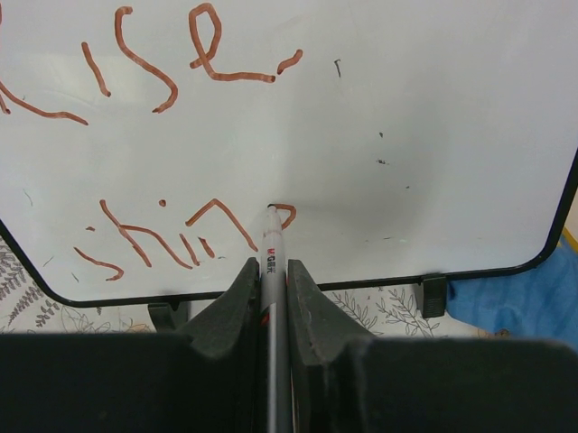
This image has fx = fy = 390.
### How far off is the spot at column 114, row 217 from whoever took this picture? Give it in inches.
approximately 8.3 inches

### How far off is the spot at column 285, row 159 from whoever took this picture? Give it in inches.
approximately 7.4 inches

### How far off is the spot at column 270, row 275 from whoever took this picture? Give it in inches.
approximately 5.2 inches

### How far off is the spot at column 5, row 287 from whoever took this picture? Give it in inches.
approximately 10.8 inches

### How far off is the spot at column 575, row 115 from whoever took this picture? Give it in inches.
approximately 6.7 inches

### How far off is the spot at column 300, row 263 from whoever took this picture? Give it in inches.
approximately 5.4 inches

